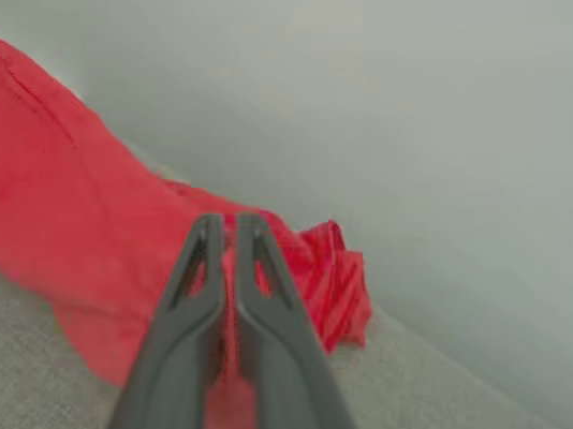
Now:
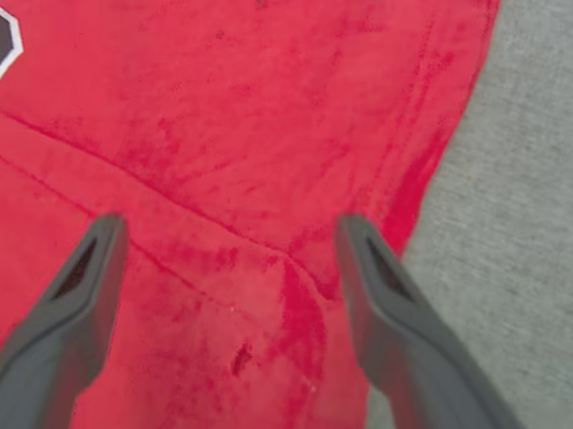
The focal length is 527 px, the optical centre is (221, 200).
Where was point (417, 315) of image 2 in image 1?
on the gripper
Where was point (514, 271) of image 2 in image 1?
out of view
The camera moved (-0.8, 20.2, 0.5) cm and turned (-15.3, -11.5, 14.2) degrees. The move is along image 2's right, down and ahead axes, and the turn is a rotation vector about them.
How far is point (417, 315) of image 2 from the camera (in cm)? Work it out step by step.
In image 1: it moves with the camera, so can't triangulate
Depth ≈ 8.2 cm
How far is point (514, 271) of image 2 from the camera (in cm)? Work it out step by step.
In image 1: out of view, so can't triangulate
Depth ≈ 15.1 cm
